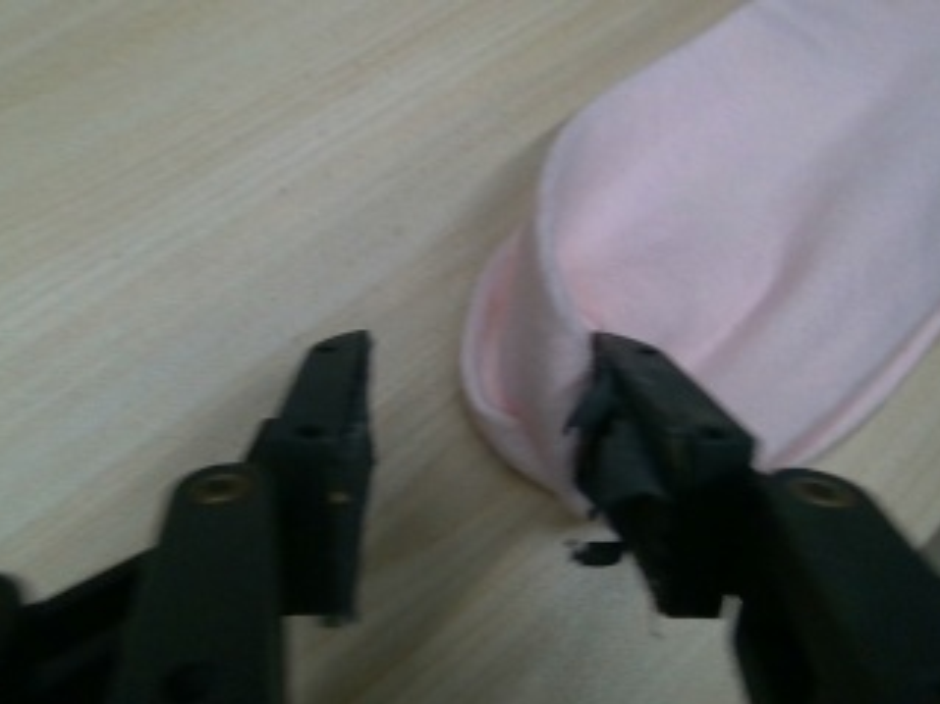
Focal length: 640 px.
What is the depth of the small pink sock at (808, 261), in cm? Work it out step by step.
Actual size ≈ 8.4 cm
Edges: (629, 82), (910, 363)
Size in the image = sqrt((910 - 629)^2 + (363 - 82)^2) = 397 px
Distance from the camera = focal length * actual size / size in the image = 640 * 8.4 / 397 = 13.5 cm
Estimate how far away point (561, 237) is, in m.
0.12
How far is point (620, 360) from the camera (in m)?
0.09
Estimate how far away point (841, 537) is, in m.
0.06
